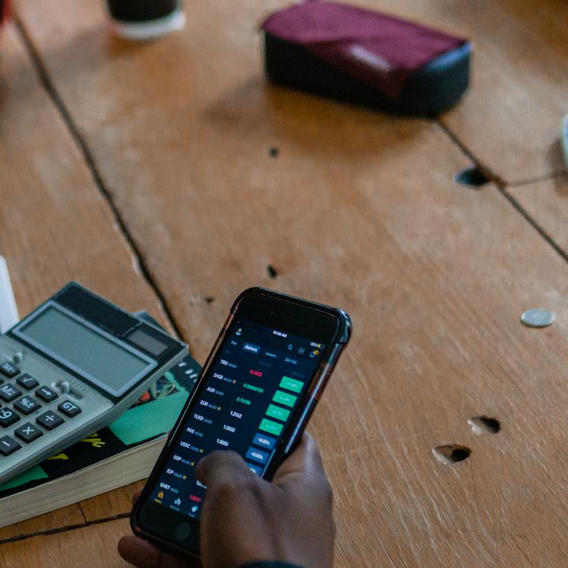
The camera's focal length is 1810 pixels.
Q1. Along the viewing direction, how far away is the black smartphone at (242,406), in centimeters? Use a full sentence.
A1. Along the camera's viewing axis, the black smartphone at (242,406) is 96.5 cm out.

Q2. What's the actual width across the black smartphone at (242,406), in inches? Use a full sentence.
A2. A grasp on the black smartphone at (242,406) requires a jaw opening of about 2.4 in.

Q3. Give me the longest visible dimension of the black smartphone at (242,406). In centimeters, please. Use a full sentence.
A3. At its longest, the black smartphone at (242,406) measures roughly 15.4 cm.

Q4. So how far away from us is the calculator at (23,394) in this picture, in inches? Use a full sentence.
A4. Measured from the camera, the calculator at (23,394) is 39.3 in away.

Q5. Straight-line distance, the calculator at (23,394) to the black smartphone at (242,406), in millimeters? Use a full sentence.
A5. Measured point to point, the calculator at (23,394) and the black smartphone at (242,406) are 122 mm apart.

